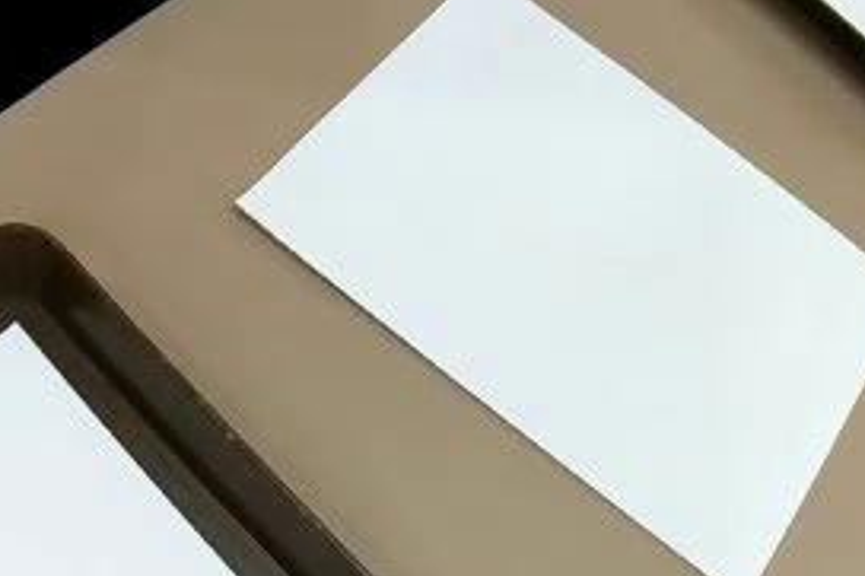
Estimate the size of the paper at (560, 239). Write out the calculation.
Physical size ~ 29.6 cm
Opposite edges: (362, 83), (829, 451)
Size in the image = sqrt((829 - 362)**2 + (451 - 83)**2) = 595 px
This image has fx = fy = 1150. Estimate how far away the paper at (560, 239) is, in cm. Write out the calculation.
Depth = focal length * physical size / size in the image = 1150 * 29.6 / 595 = 57.2 cm
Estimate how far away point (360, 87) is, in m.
0.57
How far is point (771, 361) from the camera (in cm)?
55.1
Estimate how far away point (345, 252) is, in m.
0.53
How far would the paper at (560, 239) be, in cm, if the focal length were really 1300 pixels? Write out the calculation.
Depth = focal length * physical size / size in the image = 1300 * 29.6 / 595 = 64.7 cm
